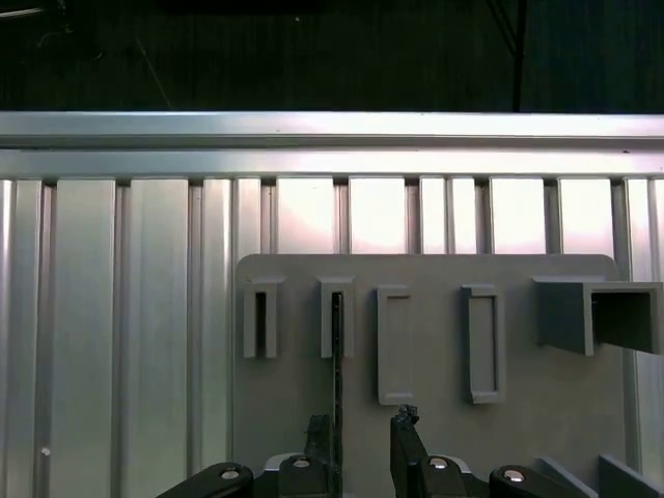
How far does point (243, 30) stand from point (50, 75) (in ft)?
1.659

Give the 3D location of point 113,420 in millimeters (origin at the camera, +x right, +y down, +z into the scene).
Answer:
(-114, 87, 214)

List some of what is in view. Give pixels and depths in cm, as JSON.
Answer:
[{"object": "grey holder tray", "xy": [519, 416], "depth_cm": 21.7}]

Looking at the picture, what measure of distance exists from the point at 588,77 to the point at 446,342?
121.4 cm

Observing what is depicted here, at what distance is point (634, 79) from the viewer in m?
1.109

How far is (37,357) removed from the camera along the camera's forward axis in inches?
8.43

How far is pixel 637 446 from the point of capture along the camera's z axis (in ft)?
0.733

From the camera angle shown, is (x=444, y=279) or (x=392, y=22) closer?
(x=444, y=279)

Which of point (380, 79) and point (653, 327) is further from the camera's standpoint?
point (380, 79)

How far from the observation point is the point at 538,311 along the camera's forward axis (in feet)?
0.714

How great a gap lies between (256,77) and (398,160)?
955 mm

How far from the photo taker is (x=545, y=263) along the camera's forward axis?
222 mm

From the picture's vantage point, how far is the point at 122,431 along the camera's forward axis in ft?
0.704

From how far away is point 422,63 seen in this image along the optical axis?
108.0 cm

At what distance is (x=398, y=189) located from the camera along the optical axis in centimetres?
22.7

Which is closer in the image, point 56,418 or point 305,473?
point 305,473

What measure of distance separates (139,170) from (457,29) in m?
1.124

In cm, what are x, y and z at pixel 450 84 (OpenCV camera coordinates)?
(31.6, -44.8, 107.7)
